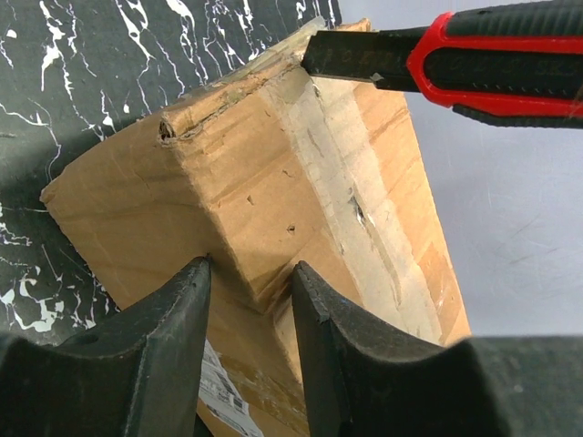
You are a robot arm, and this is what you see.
In a camera coordinate system whose z axis points into the scene, would the red-and-black utility knife at (x=536, y=64) sit at a lower z than the white label at (x=220, y=396)? Answer: yes
Suppose a bug flipped the camera feed horizontally. Would the white label at (x=220, y=396) then show up to the right or left of the red-and-black utility knife at (x=536, y=64)? Answer: right
Moving sideways, through which edge could the red-and-black utility knife at (x=536, y=64) leave the frame only after the longer trip: left or right? Answer: left
If this were one lens of a stereo pair, which would show the larger disparity between left and right images: the white label at (x=220, y=396) or the red-and-black utility knife at (x=536, y=64)? Answer: the red-and-black utility knife
